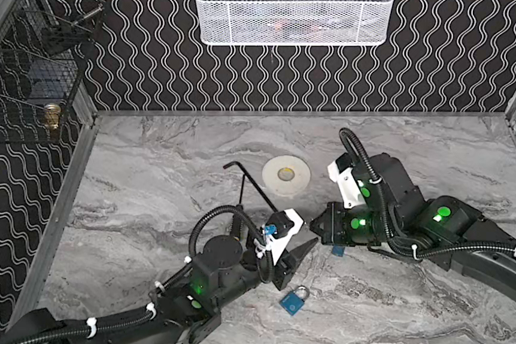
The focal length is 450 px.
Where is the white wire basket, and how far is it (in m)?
(316, 8), 0.617 m
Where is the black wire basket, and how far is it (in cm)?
(24, 86), 95.2 cm
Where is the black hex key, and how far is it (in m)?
(235, 163), 1.117 m
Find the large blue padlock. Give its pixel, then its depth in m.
(294, 300), 0.889 m
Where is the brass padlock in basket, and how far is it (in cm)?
(51, 109), 82.3 cm
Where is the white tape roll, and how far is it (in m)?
(287, 176), 1.088 m
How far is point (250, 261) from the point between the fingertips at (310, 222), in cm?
13.4
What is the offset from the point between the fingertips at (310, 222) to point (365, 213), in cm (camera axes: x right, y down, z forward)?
7.2, -2.9, -12.1
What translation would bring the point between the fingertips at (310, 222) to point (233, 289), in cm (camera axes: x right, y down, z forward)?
-12.3, 8.9, -9.5
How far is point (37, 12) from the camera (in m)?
0.96
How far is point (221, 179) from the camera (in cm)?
109.1
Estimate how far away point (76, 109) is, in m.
1.22
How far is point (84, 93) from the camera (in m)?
1.19
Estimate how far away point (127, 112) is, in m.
1.25
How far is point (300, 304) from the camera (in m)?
0.89
